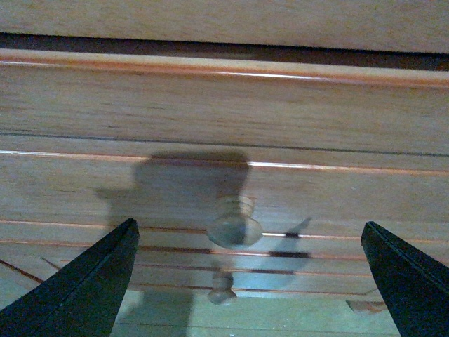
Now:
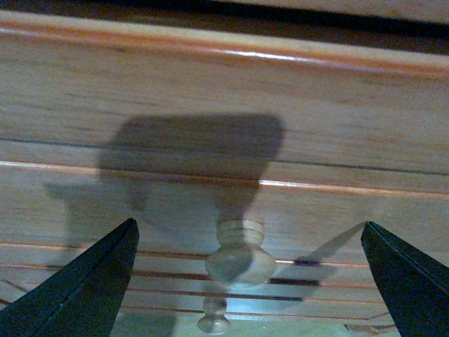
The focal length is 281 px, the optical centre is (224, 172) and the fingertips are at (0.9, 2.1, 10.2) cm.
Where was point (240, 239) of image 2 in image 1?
[233, 210]
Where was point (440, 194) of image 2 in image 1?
[393, 169]
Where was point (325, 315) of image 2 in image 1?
[324, 290]
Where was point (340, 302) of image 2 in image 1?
[335, 276]
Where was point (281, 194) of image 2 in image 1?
[263, 173]
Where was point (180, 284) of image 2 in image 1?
[192, 259]
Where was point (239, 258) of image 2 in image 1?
[231, 223]
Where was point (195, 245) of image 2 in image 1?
[201, 220]
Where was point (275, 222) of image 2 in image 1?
[262, 197]
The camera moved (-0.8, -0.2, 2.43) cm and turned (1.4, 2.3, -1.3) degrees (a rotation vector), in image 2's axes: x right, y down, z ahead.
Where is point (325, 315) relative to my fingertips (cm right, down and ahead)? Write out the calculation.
Match in image 1: (324, 290)
Lens distortion: small
Without the rotation = (324, 290) rotated by (-1.4, -2.3, 1.3) degrees = (310, 299)
Disparity in y = 299 − 315 = -16 px
Pixels from centre = 299 − 172 = 127 px
Depth = (focal length × move down − pixels from centre × move ahead) / disparity = (281 × (-0.2) − 127 × 2.43) / (-16) = (-56.2 − 308.61) / (-16) = -364.81 / (-16) = 22.8 cm
Right of the camera = (x − centre x) × depth / focal length = (325 − 224) × 22.8 / 281 = 8.2 cm
Down from the camera = (y − centre y) × depth / focal length = (315 − 172) × 22.8 / 281 = 11.6 cm
From the fingertips = (right, down, depth) − fingertips = (8.2, 11.6, 22.8) − (0.9, 2.1, 10.2) = (7.3, 9.5, 12.6) cm
Is that point where the fingertips would close? no
